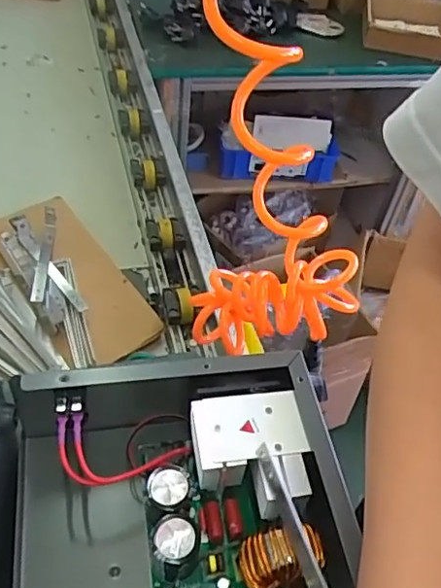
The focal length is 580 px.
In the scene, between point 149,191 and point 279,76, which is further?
point 279,76

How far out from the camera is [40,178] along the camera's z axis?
111.3cm

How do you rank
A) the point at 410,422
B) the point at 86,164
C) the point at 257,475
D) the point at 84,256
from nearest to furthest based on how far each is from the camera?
the point at 410,422, the point at 257,475, the point at 84,256, the point at 86,164

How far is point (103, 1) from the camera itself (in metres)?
1.34

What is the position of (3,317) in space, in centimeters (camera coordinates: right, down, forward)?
(-27.5, 3.0, 74.7)

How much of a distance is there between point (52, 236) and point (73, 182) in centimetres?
22.9

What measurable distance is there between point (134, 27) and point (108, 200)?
43.8cm

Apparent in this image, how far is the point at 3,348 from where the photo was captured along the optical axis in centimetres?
72.9

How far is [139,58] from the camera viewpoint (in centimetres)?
114.3

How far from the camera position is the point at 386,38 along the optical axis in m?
1.25

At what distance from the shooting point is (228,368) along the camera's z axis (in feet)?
1.47

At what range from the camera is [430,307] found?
11.55 inches

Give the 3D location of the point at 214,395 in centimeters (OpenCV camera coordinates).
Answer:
(-0.5, 7.8, 44.7)

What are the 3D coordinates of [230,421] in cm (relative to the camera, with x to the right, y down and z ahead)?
(0.8, 9.4, 42.8)

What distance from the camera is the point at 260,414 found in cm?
43.5

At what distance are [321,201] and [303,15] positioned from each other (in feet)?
1.61

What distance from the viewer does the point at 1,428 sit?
0.42 metres

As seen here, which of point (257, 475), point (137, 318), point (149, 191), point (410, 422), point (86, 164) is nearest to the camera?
point (410, 422)

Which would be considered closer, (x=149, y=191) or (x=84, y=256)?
(x=84, y=256)

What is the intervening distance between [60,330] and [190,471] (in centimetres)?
35.8

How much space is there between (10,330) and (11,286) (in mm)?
97

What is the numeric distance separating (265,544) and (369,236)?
4.304ft

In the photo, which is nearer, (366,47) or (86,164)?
(86,164)
